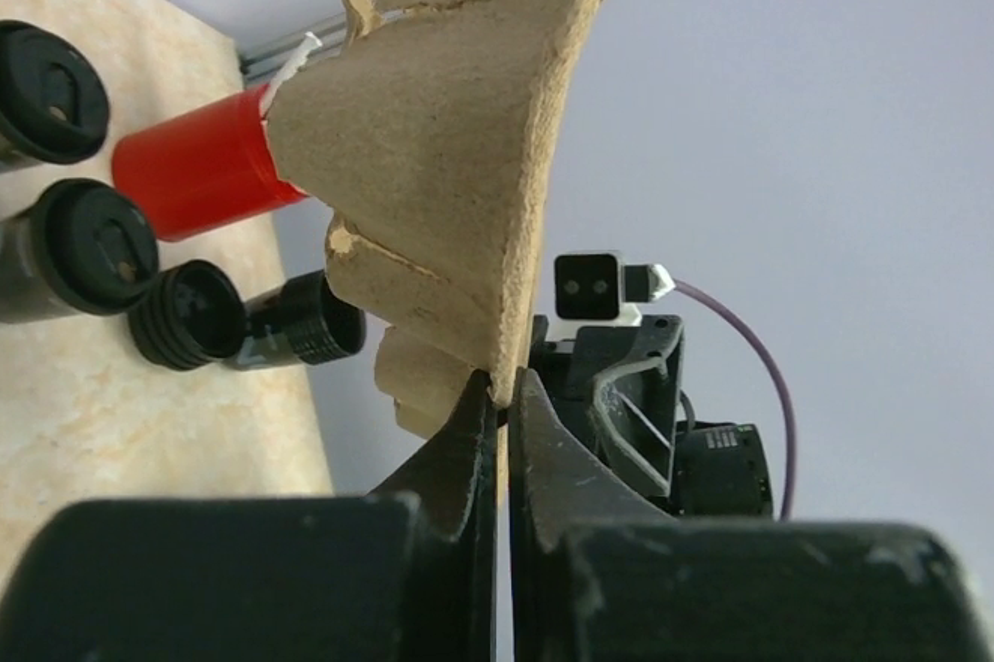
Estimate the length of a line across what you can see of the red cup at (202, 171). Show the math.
Actual size ~ 9.9 cm
Opposite edges: (182, 117), (223, 225)
Apparent size = sqrt((223 - 182)**2 + (225 - 117)**2) = 116 px
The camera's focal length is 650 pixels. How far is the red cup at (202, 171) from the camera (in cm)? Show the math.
Depth = focal length * actual size / apparent size = 650 * 9.9 / 116 = 55.5 cm
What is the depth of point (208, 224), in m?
0.599
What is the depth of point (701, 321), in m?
0.732
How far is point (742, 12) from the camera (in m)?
0.728
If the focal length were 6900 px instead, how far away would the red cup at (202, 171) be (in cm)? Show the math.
Depth = focal length * actual size / apparent size = 6900 * 9.9 / 116 = 588.9 cm
